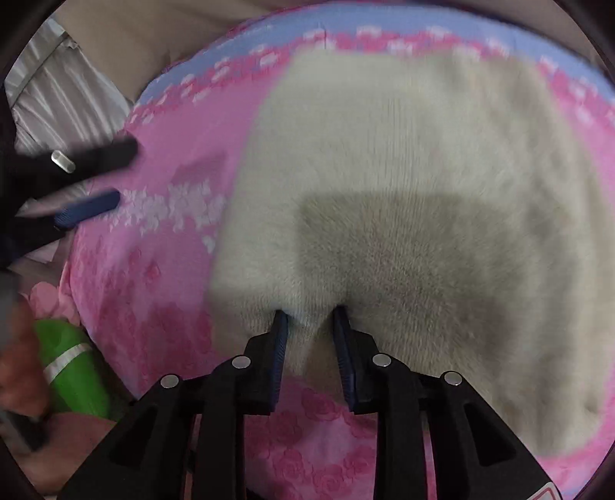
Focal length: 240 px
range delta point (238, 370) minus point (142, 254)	-14.0 cm.
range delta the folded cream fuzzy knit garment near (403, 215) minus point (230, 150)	-7.6 cm.
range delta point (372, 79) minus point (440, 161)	2.6 cm.
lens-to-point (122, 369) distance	19.1 cm.
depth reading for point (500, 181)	11.2 cm.
